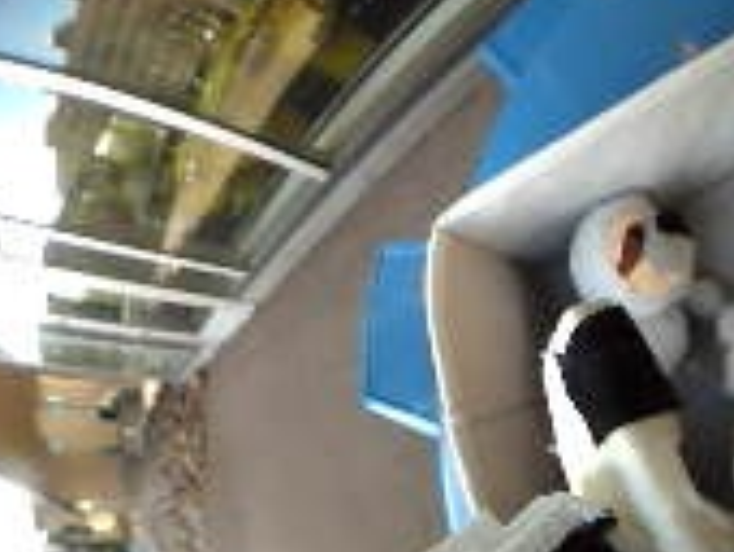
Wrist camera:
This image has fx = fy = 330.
What's the range from the camera to pixel x=369, y=170? Round it. Answer in a sentence. The z-distance from the camera to pixel x=369, y=170 is 1.7 metres.
So how far away from us is pixel x=360, y=295 in this picture? Round it. Answer in a sentence. By my estimate, pixel x=360, y=295 is 1.7 metres from the camera.
How far does the camera sit from pixel x=395, y=515? Round it. Answer in a sentence. In this image, the depth of pixel x=395, y=515 is roughly 1.3 metres.
How far back from the lens is pixel x=412, y=204? Round it. Answer in a sentence. From the lens, pixel x=412, y=204 is about 1.5 metres away.
how far away is pixel x=343, y=131 from the camera in this shot
Round it. Answer in a sentence. Along the camera's viewing axis, pixel x=343, y=131 is 1.6 metres out.
Which is closest to the camera between pixel x=131, y=97 and pixel x=416, y=385? Answer in a sentence. Of the two, pixel x=131, y=97 and pixel x=416, y=385, the one nearest the camera is pixel x=416, y=385.
